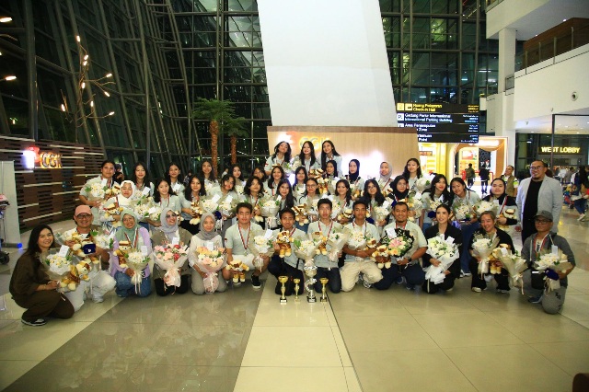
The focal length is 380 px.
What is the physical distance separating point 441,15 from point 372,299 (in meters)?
20.7

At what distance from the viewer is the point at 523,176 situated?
1628 cm

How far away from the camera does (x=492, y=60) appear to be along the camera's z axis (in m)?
20.7

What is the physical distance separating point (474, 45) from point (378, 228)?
62.5ft

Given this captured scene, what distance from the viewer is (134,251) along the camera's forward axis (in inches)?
177

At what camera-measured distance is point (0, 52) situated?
8.31 m

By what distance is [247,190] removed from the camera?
6336mm

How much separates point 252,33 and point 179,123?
21.2 ft

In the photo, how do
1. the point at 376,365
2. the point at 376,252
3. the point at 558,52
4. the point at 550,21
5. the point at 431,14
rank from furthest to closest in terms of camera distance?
1. the point at 431,14
2. the point at 550,21
3. the point at 558,52
4. the point at 376,252
5. the point at 376,365

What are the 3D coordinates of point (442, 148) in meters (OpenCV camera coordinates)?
(7.08, -2.27, 18.19)

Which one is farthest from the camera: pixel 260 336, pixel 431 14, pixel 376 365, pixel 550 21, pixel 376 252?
pixel 431 14

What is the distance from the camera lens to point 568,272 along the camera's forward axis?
4.09m

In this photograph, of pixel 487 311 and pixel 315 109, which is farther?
pixel 315 109

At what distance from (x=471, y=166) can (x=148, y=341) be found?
58.8 feet

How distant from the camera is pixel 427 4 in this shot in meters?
20.8

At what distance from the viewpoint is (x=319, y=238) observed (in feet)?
15.2

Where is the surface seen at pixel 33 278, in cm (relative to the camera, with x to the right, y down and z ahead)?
(-263, 83, 382)

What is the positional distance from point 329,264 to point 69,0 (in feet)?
39.5

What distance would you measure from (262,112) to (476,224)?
55.2ft

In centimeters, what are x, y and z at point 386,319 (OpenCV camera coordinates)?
(96, 130, 399)

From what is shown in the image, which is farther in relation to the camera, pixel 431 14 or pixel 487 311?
pixel 431 14

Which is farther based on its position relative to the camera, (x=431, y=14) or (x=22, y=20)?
(x=431, y=14)

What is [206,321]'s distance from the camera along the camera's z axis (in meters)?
3.97
